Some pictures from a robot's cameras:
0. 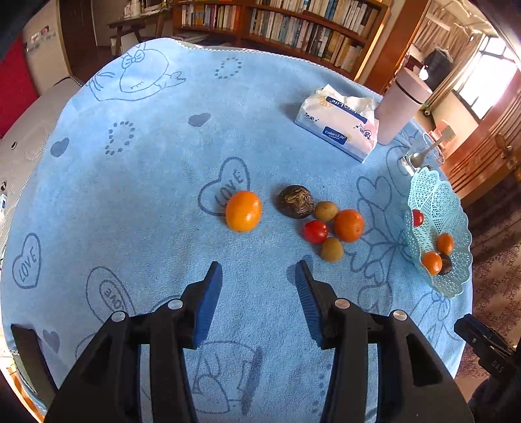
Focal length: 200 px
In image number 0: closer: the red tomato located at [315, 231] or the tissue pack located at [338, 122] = The red tomato
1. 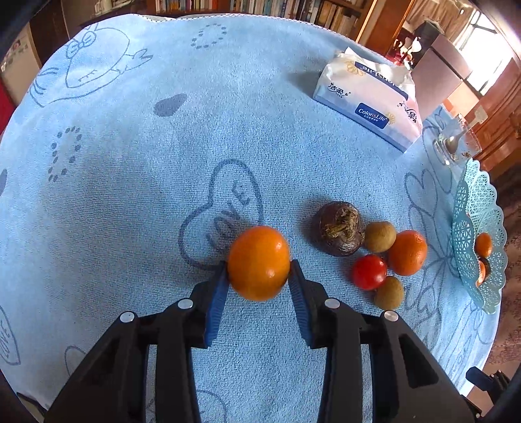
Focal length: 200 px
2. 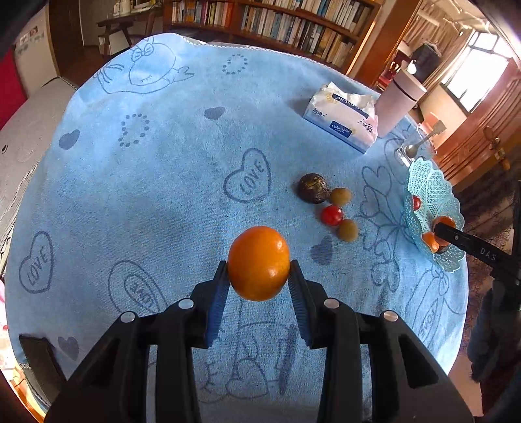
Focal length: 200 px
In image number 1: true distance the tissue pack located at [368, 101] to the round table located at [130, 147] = 22.6 cm
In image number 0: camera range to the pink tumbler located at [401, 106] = 23.4 cm
